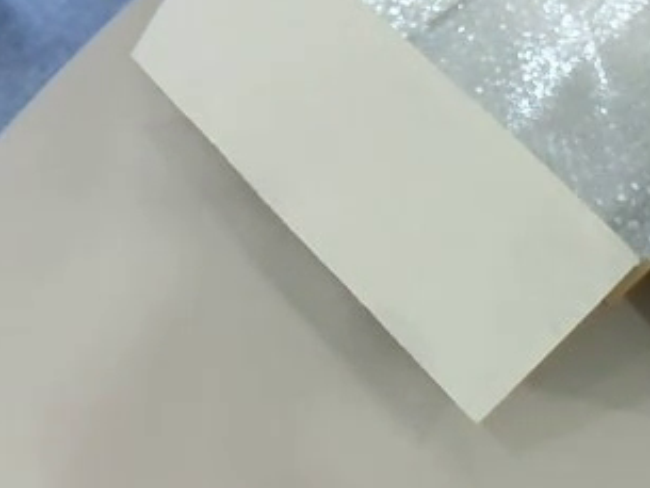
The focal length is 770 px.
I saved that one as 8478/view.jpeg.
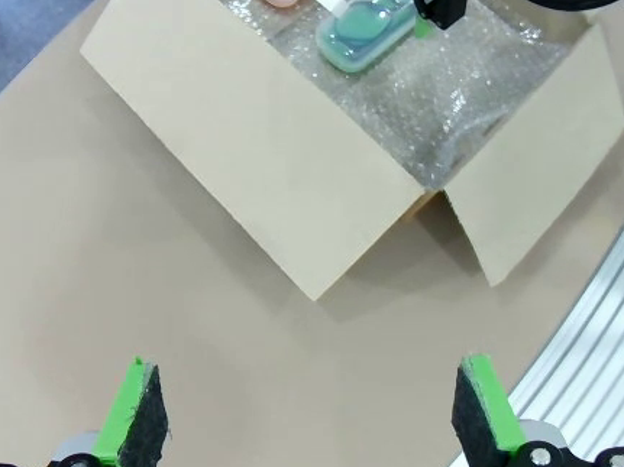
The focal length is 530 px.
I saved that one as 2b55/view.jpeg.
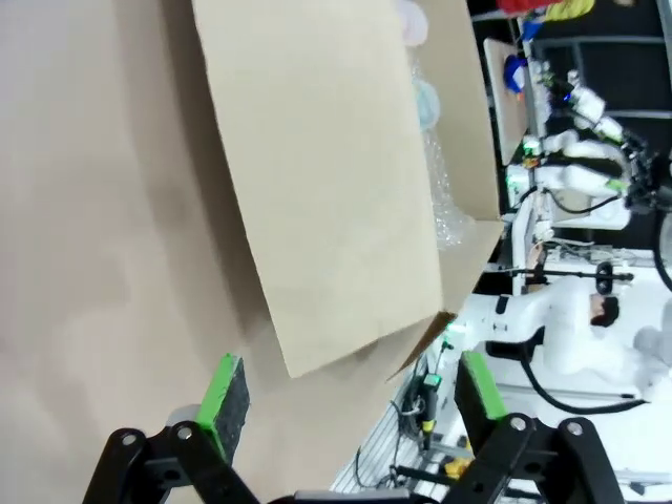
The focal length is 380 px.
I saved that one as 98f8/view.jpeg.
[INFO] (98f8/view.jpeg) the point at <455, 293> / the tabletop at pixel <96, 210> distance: 27 cm
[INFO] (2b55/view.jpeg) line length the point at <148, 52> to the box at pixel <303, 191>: 19 cm
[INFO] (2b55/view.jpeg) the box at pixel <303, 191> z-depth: 41 cm
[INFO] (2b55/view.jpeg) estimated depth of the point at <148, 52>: 44 cm
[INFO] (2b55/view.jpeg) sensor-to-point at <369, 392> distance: 45 cm
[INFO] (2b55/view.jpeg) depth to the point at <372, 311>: 47 cm
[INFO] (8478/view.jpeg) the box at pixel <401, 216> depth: 43 cm
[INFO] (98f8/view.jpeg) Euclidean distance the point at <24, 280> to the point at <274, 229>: 14 cm
